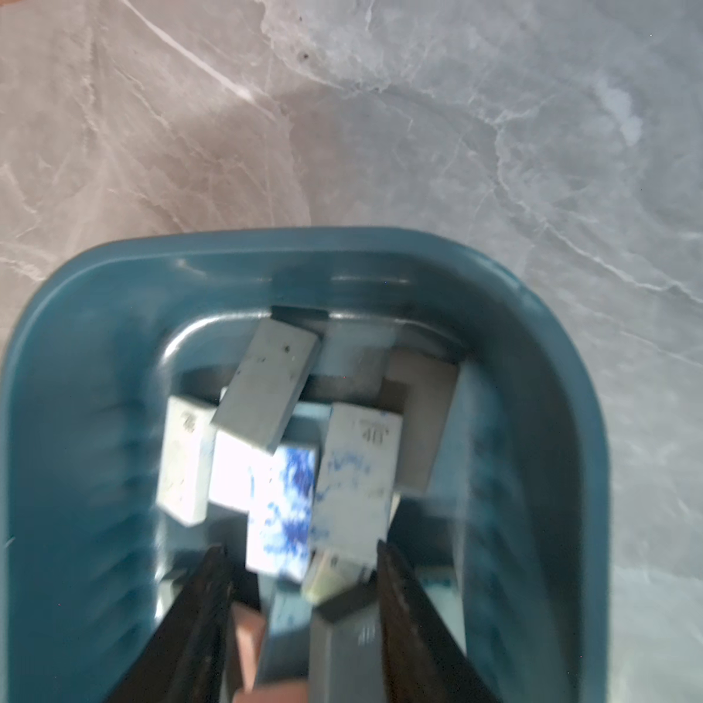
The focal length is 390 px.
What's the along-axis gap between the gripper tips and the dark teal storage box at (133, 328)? 2.9 inches
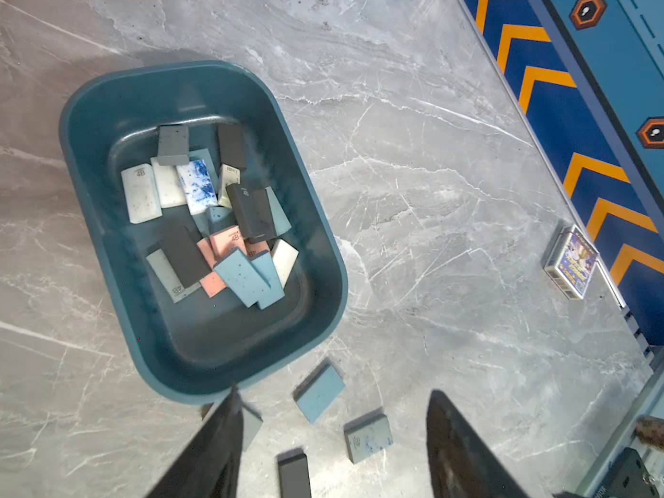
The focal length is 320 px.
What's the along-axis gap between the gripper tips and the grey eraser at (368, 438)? 5.0 inches
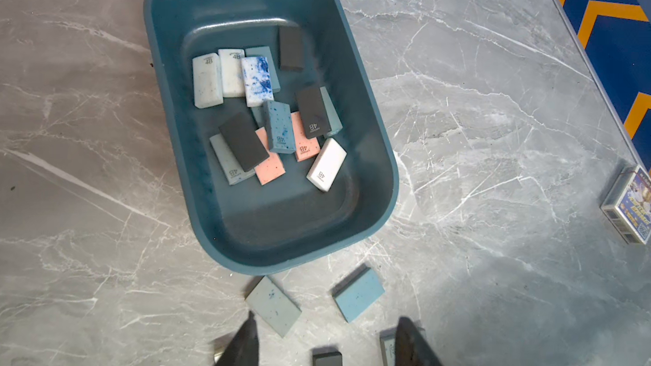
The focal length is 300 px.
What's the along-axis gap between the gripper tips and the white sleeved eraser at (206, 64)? 8.9 inches
